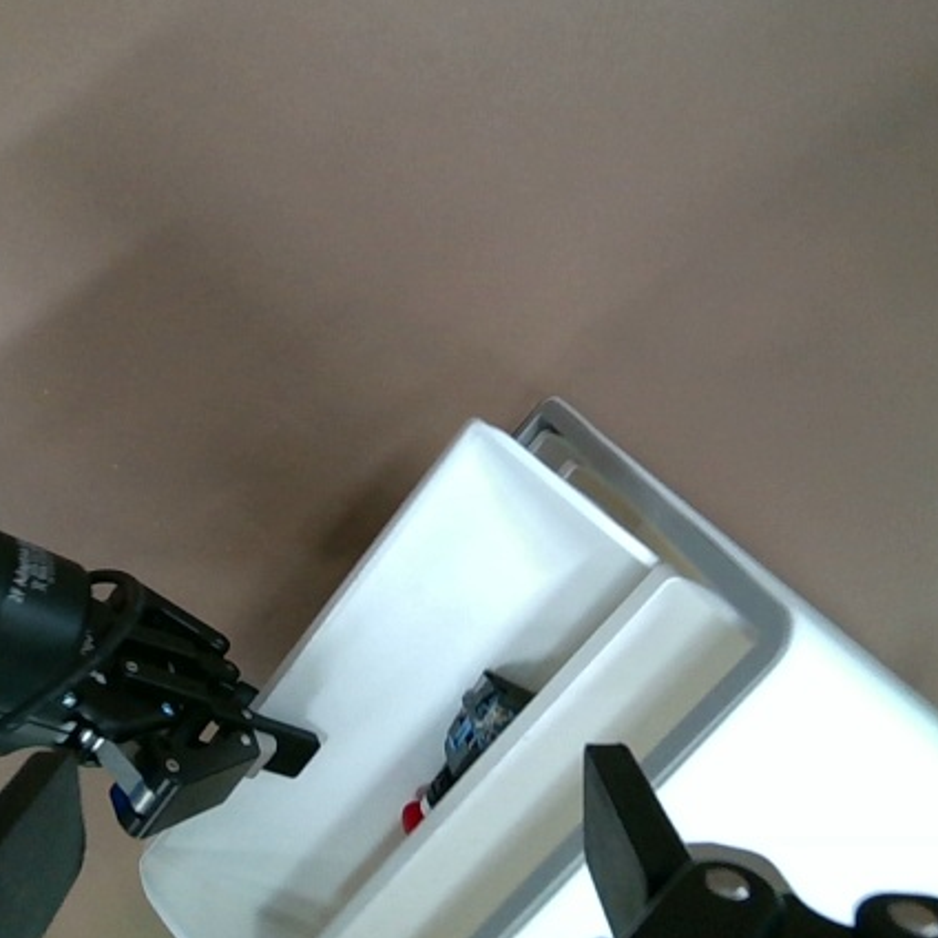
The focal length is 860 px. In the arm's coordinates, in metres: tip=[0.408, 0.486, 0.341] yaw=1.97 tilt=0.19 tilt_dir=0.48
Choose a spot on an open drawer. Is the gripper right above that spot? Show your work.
Open drawer: at (328, 879)
Spot straight below the gripper: (352, 376)
Offset right in the image: about -0.015 m
Offset up in the image: about -0.215 m
Image right, in the arm's axes = (cos(yaw), sin(yaw)) = (cos(1.97), sin(1.97)) = (-0.389, 0.921)
Image up, in the arm's axes = (-sin(yaw), cos(yaw)) = (-0.921, -0.389)
Move = offset right * image right + offset up * image up = -0.015 * (-0.389, 0.921) + (-0.215) * (-0.921, -0.389) = (0.204, 0.070) m
New position = tip + move = (0.408, 0.486) + (0.204, 0.070) = (0.612, 0.556) m
Length of the move = sqrt(0.204^2 + 0.070^2) = 0.216 m
Lined up (within 0.02 m)? 0.216 >= 0.02, so no
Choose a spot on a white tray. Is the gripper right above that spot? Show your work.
White tray: at (405, 649)
Spot straight below the gripper: (352, 376)
Offset right in the image: about 0.024 m
Offset up in the image: about -0.093 m
Image right, in the arm's axes = (cos(yaw), sin(yaw)) = (cos(1.97), sin(1.97)) = (-0.389, 0.921)
Image up, in the arm's axes = (-sin(yaw), cos(yaw)) = (-0.921, -0.389)
Move = offset right * image right + offset up * image up = 0.024 * (-0.389, 0.921) + (-0.093) * (-0.921, -0.389) = (0.076, 0.058) m
New position = tip + move = (0.408, 0.486) + (0.076, 0.058) = (0.484, 0.544) m
Length of the move = sqrt(0.076^2 + 0.058^2) = 0.096 m
Lined up (within 0.02 m)? 0.096 >= 0.02, so no
